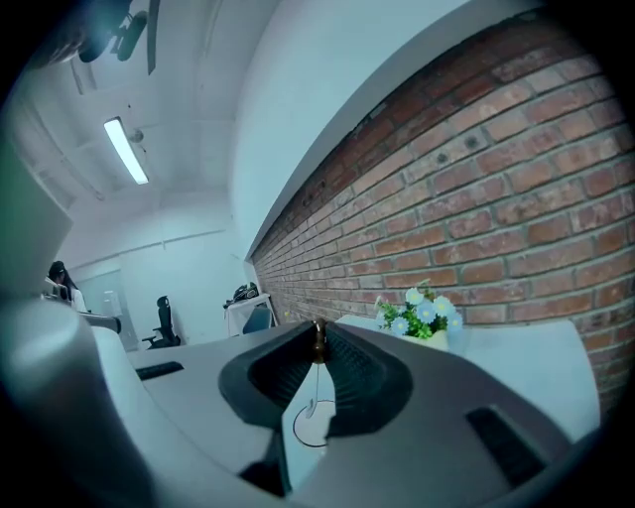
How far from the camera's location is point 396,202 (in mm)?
401

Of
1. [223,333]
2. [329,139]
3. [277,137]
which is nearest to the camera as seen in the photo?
[329,139]

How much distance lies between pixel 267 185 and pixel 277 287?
1166 millimetres

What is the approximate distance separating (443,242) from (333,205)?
17.00 inches

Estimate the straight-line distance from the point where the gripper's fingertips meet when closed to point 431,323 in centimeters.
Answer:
27.1

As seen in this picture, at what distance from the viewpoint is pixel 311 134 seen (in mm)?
428

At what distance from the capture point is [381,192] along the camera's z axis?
1.417ft

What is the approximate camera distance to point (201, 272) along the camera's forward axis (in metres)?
2.334

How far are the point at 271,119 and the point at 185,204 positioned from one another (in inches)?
116.73

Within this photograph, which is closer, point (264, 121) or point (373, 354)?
point (373, 354)

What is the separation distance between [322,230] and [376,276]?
0.340 meters

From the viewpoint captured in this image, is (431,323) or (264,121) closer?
(431,323)

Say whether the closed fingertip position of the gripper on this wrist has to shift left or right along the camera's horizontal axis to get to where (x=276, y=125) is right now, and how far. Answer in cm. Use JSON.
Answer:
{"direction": "left", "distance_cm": 20.3}

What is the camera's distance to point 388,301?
49.3 cm

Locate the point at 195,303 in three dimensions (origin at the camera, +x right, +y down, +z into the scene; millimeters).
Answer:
(-2182, 929, 2161)

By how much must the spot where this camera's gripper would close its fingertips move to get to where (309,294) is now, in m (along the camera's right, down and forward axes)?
(-0.055, 0.244, 0.903)

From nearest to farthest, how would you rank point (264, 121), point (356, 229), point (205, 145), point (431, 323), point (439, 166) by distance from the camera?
1. point (431, 323)
2. point (439, 166)
3. point (356, 229)
4. point (264, 121)
5. point (205, 145)

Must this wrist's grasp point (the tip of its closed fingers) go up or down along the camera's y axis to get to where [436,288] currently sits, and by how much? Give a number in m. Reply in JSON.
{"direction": "down", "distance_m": 0.051}

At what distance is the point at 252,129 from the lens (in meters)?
0.921

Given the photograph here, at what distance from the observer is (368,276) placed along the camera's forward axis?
54.9 centimetres

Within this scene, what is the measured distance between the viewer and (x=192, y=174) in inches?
81.63

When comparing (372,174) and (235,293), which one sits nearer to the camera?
(372,174)

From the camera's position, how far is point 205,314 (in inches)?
87.04

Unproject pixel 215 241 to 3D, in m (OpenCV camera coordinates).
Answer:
(-1.982, -0.186, 2.573)

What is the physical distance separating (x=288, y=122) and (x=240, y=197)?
4.805 feet

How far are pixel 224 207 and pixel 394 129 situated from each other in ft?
10.810

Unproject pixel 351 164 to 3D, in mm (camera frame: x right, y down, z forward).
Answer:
(122, -316, 493)
